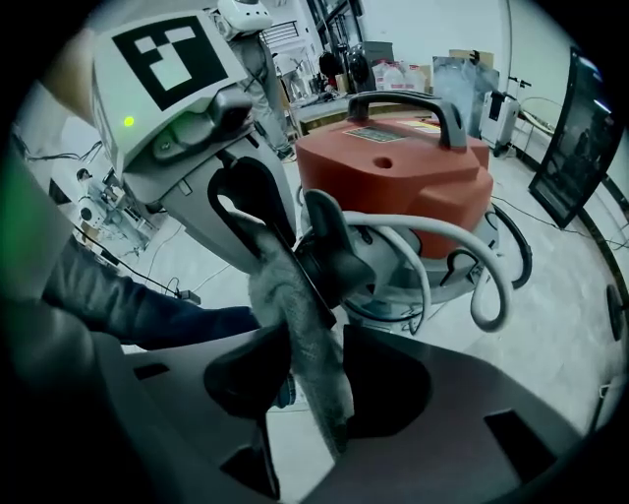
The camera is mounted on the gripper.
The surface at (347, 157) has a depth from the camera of 9.5 centimeters.
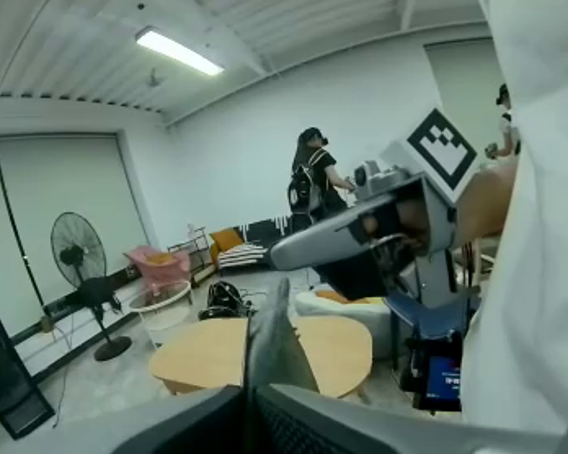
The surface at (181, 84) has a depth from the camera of 326.5 centimeters.
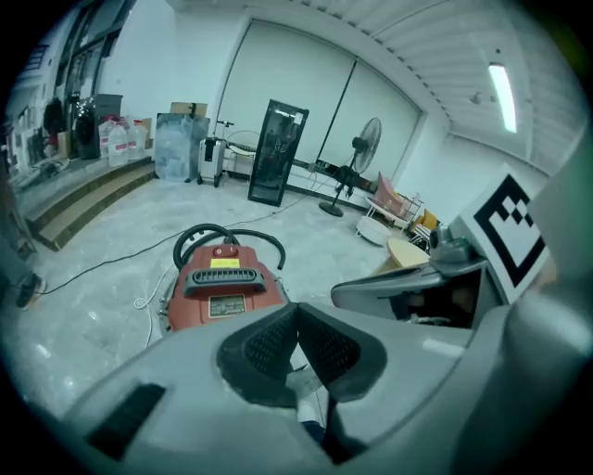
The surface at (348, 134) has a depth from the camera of 212.2 centimeters.
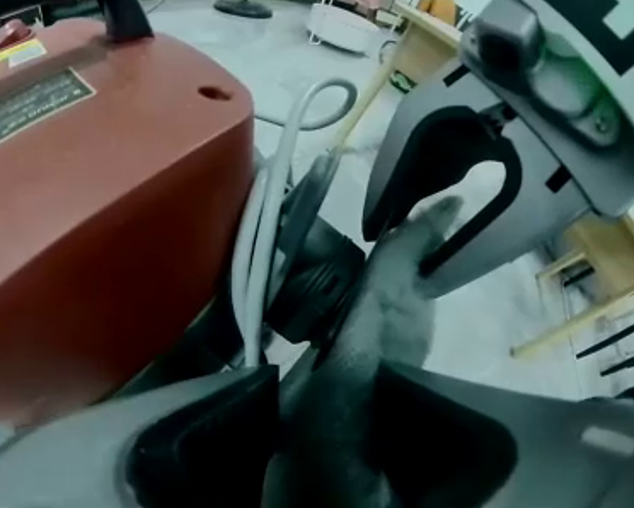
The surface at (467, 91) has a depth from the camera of 9.9 centimeters.
